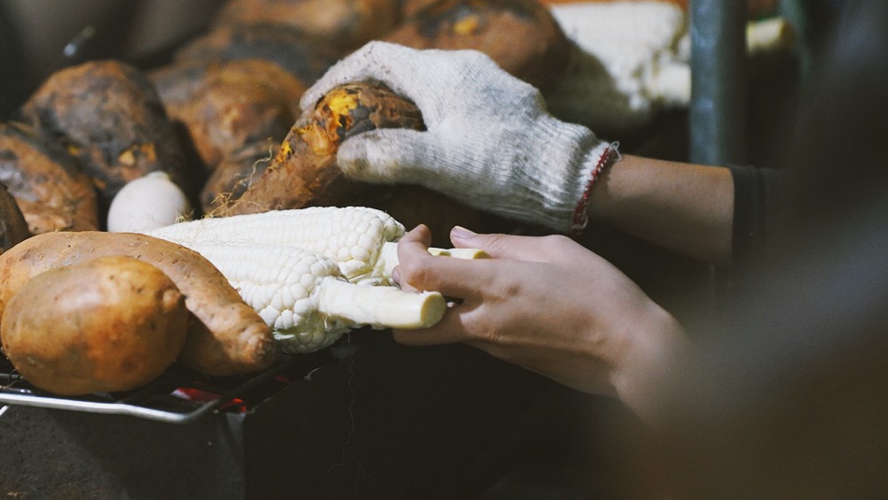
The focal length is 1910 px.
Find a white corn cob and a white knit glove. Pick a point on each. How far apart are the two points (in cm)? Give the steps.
White corn cob: at (311, 233), depth ≈ 110.4 cm
White knit glove: at (470, 137), depth ≈ 115.8 cm
Difference across the image ≈ 11.4 cm
Depth difference = 115.8 − 110.4 = 5.4 cm
Straight-line distance = √(difference across the image² + depth difference²) = √(11.4² + 5.4²) = 12.6 cm
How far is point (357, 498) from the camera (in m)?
1.063
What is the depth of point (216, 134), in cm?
131.8
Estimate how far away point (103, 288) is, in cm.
100.0
